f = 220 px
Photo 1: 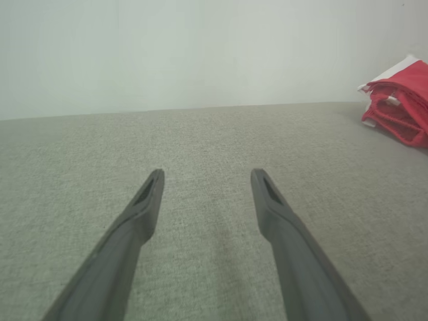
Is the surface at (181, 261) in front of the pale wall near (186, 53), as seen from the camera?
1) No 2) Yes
2
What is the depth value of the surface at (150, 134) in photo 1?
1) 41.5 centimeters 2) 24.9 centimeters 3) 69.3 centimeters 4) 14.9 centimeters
2
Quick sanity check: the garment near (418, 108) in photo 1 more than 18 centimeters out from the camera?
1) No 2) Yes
2
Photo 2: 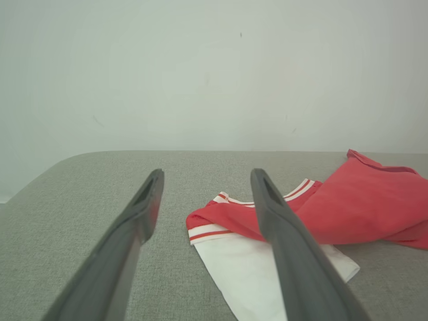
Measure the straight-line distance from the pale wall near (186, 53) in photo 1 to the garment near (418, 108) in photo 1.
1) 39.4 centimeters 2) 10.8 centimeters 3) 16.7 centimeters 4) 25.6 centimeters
1
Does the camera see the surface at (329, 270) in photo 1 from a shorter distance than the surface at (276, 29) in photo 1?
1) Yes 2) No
1
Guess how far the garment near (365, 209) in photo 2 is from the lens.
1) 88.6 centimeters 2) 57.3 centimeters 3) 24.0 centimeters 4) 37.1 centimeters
3
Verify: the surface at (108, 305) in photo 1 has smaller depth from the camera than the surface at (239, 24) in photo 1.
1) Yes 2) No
1
